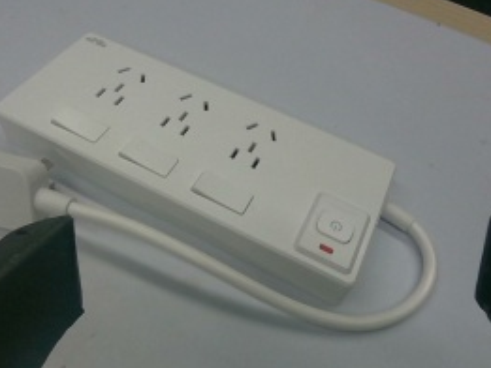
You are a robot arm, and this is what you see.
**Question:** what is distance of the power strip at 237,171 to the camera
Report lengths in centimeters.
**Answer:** 21.6

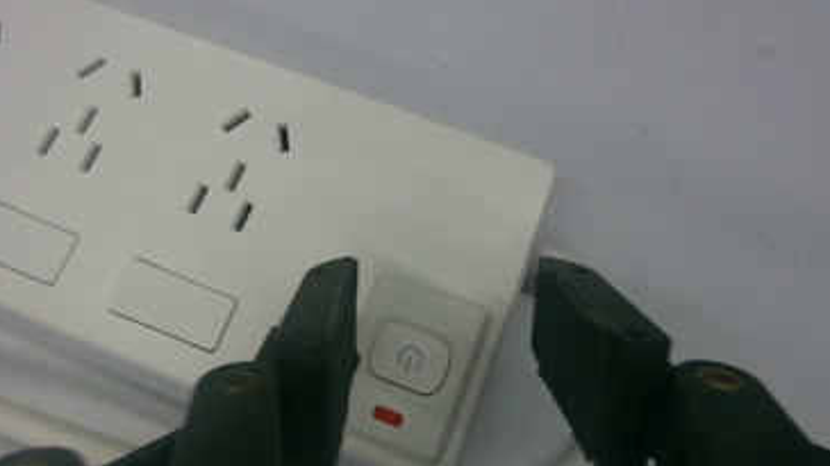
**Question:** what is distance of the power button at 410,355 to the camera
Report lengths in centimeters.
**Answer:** 11.3

